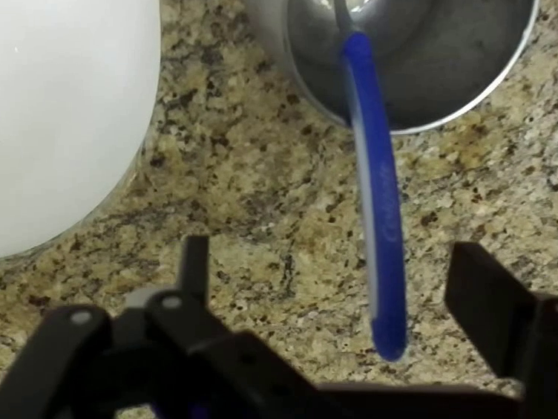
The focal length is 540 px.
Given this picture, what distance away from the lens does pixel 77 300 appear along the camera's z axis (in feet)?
1.11

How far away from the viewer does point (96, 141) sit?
1.005 feet

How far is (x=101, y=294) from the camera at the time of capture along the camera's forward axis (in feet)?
1.11

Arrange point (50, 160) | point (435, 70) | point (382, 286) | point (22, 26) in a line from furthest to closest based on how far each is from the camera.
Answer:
point (50, 160) > point (22, 26) > point (435, 70) > point (382, 286)

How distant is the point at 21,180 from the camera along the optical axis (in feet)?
1.03

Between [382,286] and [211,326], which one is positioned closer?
[211,326]

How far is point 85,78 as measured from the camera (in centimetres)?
28.8

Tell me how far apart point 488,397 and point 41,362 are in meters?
0.08

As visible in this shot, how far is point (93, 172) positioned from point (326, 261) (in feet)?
0.50

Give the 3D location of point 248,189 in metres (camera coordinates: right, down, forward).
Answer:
(-0.018, -0.011, 0.314)

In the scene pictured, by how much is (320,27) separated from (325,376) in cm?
25.2

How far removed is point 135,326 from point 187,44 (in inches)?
7.35

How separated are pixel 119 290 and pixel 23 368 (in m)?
0.25

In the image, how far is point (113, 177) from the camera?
31.5 centimetres

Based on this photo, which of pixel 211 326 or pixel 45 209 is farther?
pixel 45 209

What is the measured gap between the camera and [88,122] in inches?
11.83

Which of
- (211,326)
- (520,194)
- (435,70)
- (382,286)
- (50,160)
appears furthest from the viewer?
(520,194)

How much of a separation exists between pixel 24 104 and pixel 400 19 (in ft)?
0.66

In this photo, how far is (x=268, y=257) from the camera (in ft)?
1.12

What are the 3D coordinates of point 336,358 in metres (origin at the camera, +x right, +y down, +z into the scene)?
(0.040, 0.106, 0.394)

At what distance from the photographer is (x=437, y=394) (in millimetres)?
98

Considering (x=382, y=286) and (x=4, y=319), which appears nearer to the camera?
(x=382, y=286)

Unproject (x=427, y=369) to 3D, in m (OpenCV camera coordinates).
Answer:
(0.108, 0.118, 0.414)
